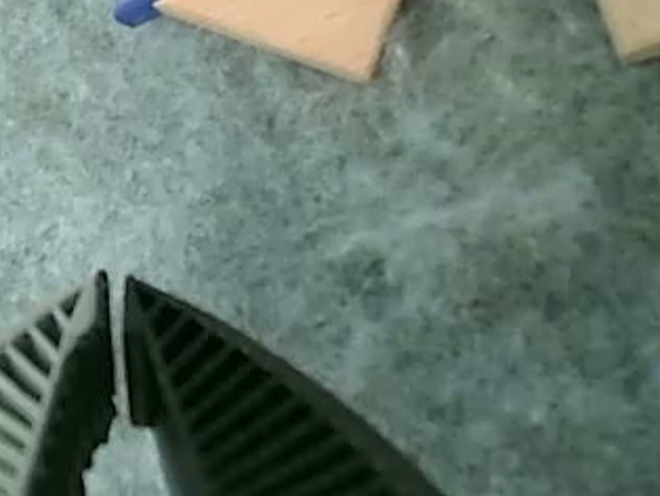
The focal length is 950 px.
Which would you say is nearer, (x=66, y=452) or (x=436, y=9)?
(x=66, y=452)

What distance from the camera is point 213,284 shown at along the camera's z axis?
147mm

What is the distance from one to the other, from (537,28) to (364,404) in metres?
0.058

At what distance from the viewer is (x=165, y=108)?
149 mm

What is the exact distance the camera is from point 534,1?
0.135m

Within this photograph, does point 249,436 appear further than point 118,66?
No

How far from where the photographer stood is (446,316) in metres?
0.138

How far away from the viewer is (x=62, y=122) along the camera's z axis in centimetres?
15.3

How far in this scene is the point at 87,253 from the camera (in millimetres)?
152

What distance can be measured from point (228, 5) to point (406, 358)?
57 mm

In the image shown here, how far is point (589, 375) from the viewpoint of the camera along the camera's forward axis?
134mm

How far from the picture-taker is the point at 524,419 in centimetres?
13.6

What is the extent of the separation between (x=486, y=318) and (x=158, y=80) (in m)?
0.062

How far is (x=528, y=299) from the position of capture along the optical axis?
136 millimetres

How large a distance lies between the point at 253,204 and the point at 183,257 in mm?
14

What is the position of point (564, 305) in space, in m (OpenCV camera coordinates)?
(0.031, 0.007, 0.134)

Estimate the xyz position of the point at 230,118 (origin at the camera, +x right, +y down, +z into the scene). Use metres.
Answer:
(-0.015, -0.020, 0.146)

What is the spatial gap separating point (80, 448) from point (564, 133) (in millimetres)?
76

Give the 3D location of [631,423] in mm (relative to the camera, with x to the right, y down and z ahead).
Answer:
(38, 22, 133)

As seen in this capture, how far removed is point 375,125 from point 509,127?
0.019 meters
